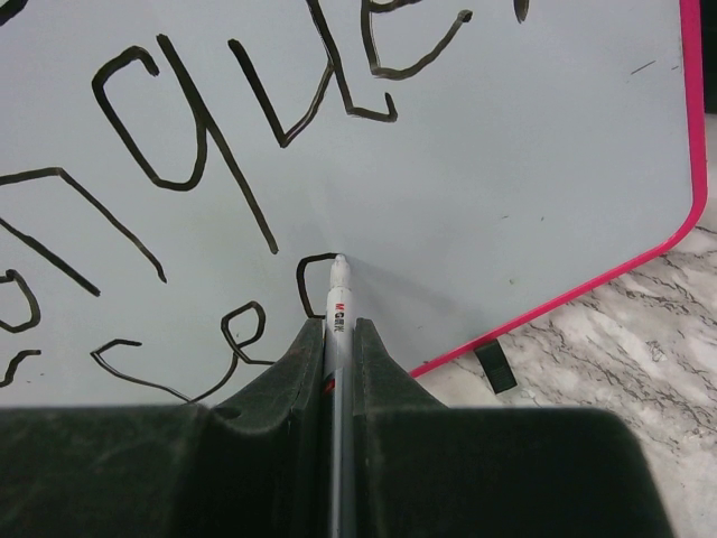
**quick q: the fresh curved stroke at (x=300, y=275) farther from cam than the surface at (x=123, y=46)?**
Yep.

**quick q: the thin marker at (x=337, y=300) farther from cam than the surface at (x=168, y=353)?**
Nope.

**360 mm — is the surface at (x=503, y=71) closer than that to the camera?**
Yep.

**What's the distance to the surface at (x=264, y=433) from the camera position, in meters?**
Somewhere near 0.056 m.

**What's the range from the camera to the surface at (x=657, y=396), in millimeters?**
223 mm or so.

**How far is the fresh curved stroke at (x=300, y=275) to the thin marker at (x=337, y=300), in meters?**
roughly 0.042 m

